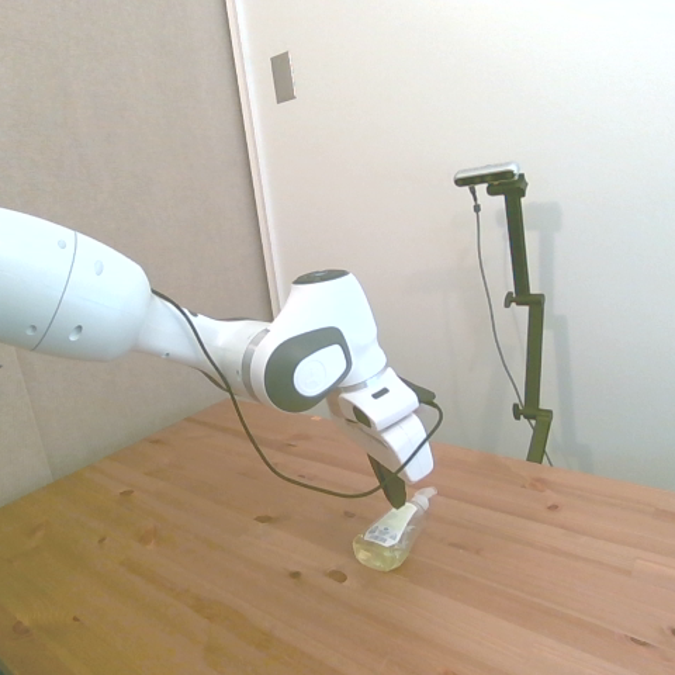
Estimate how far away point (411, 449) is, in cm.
62.8
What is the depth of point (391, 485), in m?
0.732
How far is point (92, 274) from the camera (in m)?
0.446
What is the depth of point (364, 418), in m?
0.635
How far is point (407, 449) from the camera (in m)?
0.626
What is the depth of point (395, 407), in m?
0.625
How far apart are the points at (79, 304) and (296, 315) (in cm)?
23.2
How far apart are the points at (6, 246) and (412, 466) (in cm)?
45.7
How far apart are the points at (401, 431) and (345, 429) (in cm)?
15.6
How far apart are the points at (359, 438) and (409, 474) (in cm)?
11.5
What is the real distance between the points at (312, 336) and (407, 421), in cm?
15.1
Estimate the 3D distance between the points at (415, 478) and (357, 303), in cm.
21.0
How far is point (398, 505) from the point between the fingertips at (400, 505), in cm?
1.4
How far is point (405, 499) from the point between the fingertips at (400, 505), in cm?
1.6
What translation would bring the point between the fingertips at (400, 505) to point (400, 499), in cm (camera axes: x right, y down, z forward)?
-0.2, -1.2, -1.5
